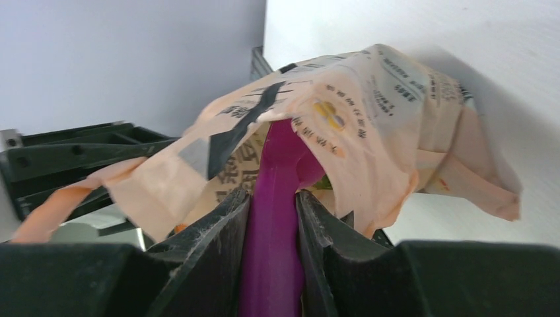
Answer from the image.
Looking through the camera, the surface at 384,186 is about 15.1 cm away.
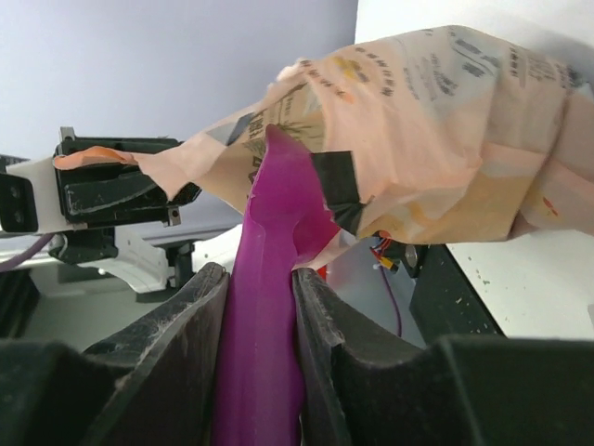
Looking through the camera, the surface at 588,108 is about 22.2 cm away.
